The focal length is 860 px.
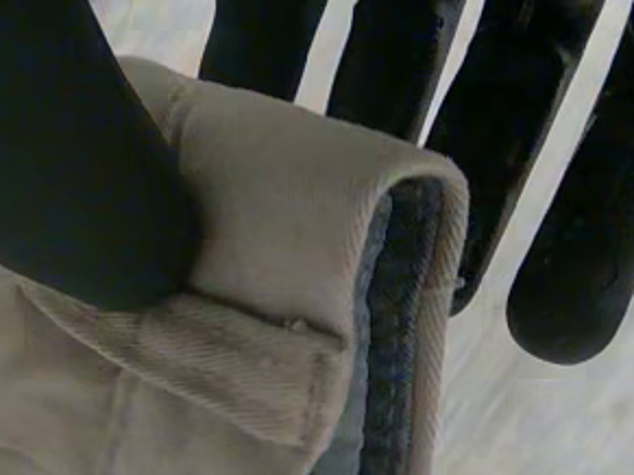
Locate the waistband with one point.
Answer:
(266, 323)

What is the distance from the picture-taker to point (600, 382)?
2.090ft

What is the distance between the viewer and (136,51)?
902 mm

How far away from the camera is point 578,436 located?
2.073ft

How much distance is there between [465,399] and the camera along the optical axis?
0.67 meters

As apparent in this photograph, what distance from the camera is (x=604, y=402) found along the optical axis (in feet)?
2.07

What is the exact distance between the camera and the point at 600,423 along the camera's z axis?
0.63m

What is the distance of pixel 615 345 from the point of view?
0.64 metres

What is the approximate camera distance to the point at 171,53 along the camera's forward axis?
882mm
